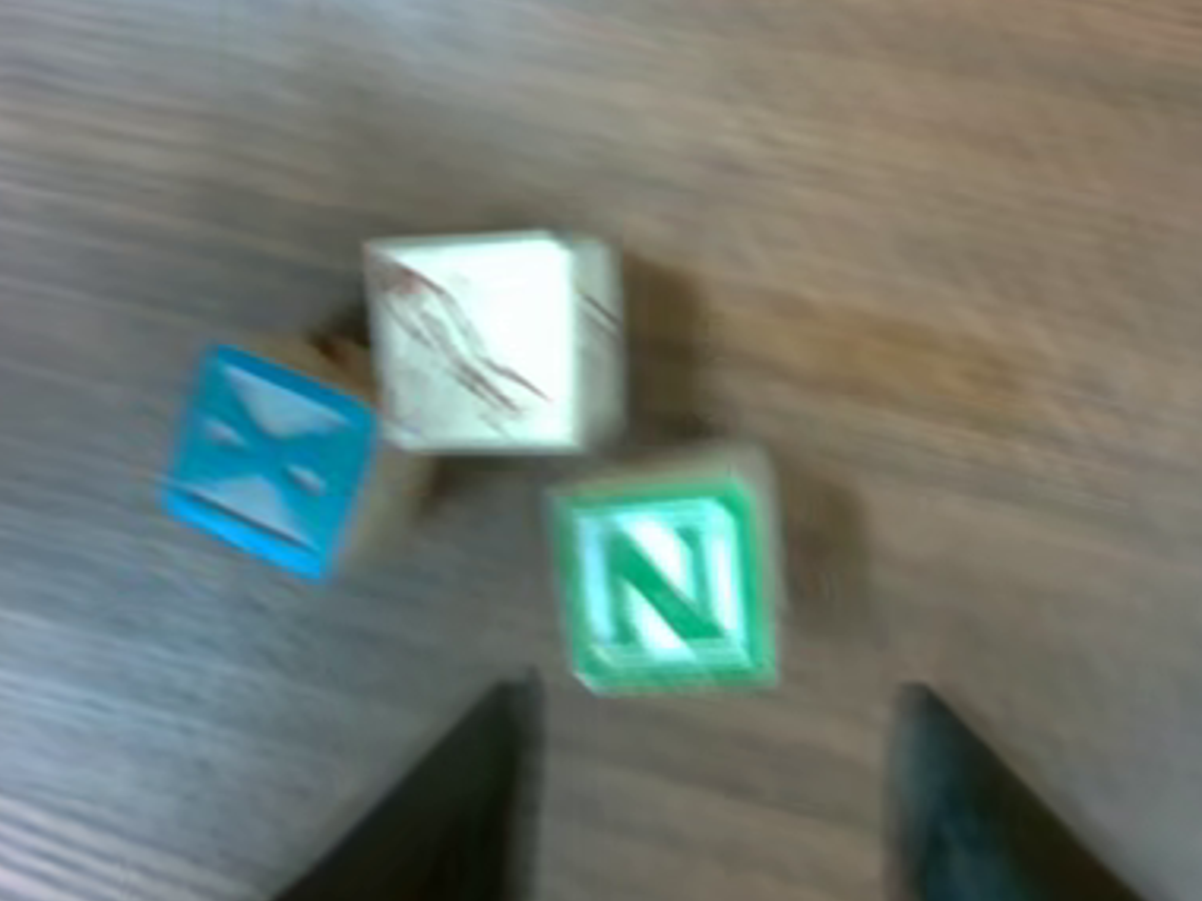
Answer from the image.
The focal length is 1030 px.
[request] Planning a pinch grasp: is the cream cube at x=495, y=305 narrower than the 1.8 cm finger gap?
[reply] No
[request] Depth reading at the cream cube at x=495, y=305?
[reply] 14.7 cm
